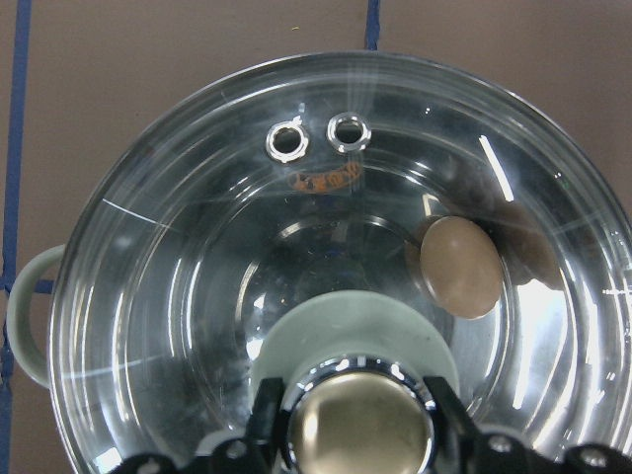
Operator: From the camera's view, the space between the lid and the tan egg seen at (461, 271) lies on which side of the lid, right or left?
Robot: right
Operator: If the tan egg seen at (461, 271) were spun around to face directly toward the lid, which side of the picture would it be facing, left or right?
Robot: left
